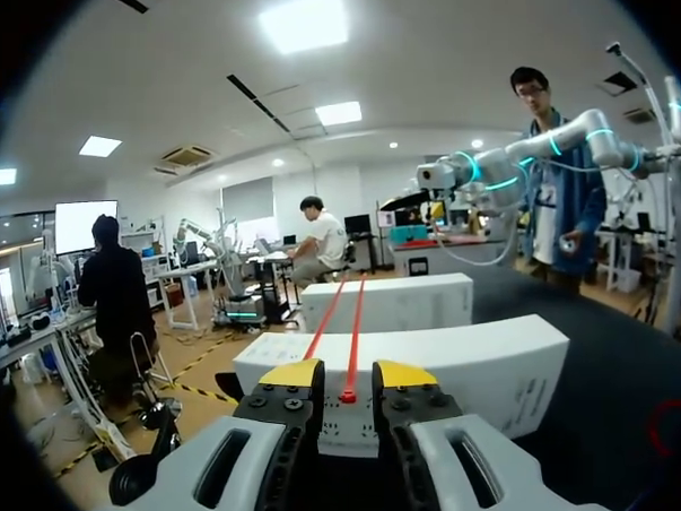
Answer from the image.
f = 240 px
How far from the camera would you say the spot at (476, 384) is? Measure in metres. Roughly 0.135 m.
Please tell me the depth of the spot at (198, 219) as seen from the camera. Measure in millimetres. The spot at (198, 219) sits about 5193 mm away.
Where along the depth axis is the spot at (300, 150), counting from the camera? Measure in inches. Somewhere near 162.0 in.
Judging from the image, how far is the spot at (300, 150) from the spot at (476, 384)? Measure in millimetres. Around 4548 mm, point to point.
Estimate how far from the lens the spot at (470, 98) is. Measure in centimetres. 243.9 cm or so.
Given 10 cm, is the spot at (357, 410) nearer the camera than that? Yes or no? no
